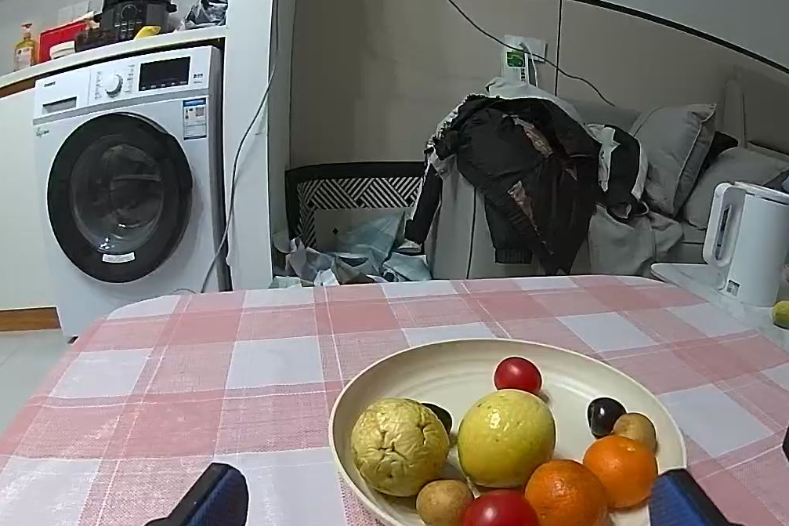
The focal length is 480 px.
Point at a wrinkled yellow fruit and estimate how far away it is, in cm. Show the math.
Location: (505, 437)
Opposite edges: (457, 438), (555, 438)
Size in the image = 555 - 457 = 98 px
Actual size: about 4.7 cm
Distance = focal length * actual size / size in the image = 480 * 4.7 / 98 = 23.0 cm
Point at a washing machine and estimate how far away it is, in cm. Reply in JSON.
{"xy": [127, 132], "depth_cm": 98.7}
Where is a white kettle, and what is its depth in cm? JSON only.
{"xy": [749, 224], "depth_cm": 76.8}
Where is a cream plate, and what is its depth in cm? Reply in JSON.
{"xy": [453, 376], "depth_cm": 32.8}
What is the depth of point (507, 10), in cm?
157.0
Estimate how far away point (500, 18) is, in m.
1.58
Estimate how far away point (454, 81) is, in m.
1.66
